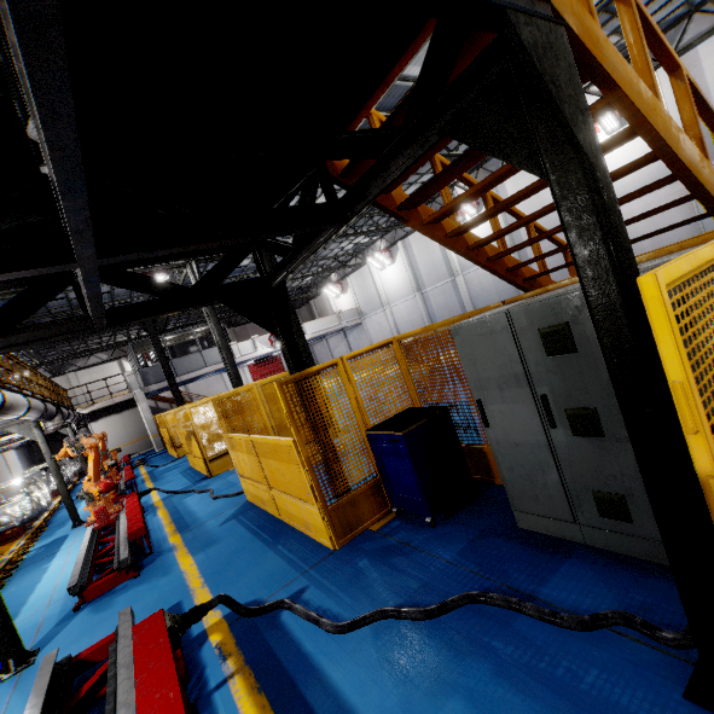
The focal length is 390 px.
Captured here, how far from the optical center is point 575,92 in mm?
1722

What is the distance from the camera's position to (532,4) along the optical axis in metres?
1.71

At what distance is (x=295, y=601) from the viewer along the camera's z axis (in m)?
4.09

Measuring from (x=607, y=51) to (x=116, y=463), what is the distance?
18008mm

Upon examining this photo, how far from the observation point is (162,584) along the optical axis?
566 cm

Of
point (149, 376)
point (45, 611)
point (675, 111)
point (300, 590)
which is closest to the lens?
point (300, 590)

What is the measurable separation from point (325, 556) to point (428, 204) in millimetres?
24130

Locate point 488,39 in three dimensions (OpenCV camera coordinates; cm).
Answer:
(87, -209, 257)

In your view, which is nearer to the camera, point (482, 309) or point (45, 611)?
point (482, 309)

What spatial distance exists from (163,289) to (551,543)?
4.84m

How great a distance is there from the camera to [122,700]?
2986 millimetres

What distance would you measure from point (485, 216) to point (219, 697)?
5.05m

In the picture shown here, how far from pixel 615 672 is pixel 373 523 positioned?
3187 mm

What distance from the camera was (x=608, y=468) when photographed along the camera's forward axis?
294 centimetres

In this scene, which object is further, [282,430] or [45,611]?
[282,430]

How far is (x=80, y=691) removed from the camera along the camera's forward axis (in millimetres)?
3629

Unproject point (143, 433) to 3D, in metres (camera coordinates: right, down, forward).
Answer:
(-15.36, 5.48, 28.05)

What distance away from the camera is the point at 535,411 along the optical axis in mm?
3310

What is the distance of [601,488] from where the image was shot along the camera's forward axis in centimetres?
304

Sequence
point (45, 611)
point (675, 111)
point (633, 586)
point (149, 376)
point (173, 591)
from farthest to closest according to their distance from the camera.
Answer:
point (149, 376)
point (675, 111)
point (45, 611)
point (173, 591)
point (633, 586)

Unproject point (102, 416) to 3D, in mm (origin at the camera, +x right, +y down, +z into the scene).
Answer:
(-17560, 4090, 26983)

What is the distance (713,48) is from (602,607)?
63.0 ft
